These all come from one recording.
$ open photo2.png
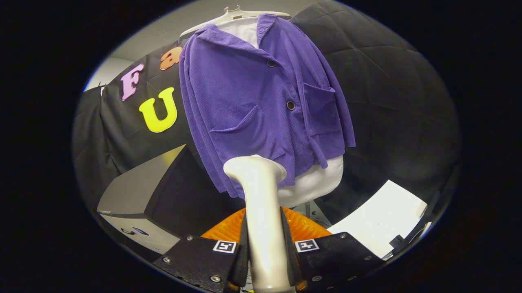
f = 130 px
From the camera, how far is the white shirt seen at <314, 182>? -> 35.9 centimeters
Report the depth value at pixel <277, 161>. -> 32.0 centimeters
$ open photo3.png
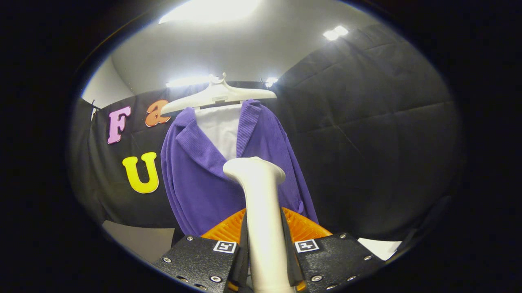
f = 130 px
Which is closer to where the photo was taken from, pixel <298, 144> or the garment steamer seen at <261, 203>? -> The garment steamer seen at <261, 203>
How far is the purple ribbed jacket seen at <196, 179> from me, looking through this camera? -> 29.0 centimeters
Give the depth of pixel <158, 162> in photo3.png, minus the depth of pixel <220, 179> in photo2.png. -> 36.8 centimeters
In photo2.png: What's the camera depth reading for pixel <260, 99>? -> 27.7 centimeters
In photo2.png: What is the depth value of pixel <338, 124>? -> 31.0 centimeters
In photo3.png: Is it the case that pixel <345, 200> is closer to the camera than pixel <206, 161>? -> Nope
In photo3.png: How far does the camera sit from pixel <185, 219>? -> 25.6 centimeters
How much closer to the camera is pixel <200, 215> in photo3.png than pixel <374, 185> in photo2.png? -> 30.3 centimeters
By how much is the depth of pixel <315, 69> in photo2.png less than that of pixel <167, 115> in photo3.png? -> 6.9 centimeters
